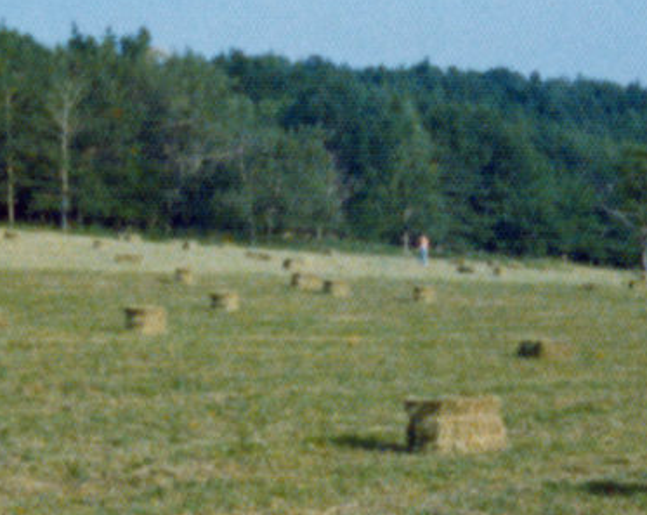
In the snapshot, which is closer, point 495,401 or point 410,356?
point 495,401

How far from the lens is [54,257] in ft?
163

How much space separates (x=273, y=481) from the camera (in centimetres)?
1331

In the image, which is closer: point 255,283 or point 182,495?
point 182,495

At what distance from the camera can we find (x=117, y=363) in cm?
2200

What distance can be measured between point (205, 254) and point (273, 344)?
35648 millimetres

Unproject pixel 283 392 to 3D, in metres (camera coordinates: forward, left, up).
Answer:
(19.44, 0.51, -1.72)

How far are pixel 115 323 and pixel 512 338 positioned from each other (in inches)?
299

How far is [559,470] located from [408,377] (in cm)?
783

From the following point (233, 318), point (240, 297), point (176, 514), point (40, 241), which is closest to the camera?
point (176, 514)

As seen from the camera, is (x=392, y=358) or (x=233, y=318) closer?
(x=392, y=358)

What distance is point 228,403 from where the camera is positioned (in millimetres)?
18343

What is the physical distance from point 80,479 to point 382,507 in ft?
9.26

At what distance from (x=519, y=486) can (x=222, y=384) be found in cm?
763

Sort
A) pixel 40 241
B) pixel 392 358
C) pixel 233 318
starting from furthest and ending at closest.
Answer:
pixel 40 241 > pixel 233 318 > pixel 392 358

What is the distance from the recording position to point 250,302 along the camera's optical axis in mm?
35655

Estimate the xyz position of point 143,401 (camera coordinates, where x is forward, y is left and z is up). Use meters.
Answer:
(18.20, 2.15, -1.72)

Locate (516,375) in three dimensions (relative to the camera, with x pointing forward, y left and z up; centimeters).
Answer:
(2248, -284, -174)

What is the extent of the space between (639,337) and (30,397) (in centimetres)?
1615

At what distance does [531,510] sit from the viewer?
1208 cm

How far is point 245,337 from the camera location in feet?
88.3

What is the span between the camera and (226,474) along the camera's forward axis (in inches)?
538

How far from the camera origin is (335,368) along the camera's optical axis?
22646mm
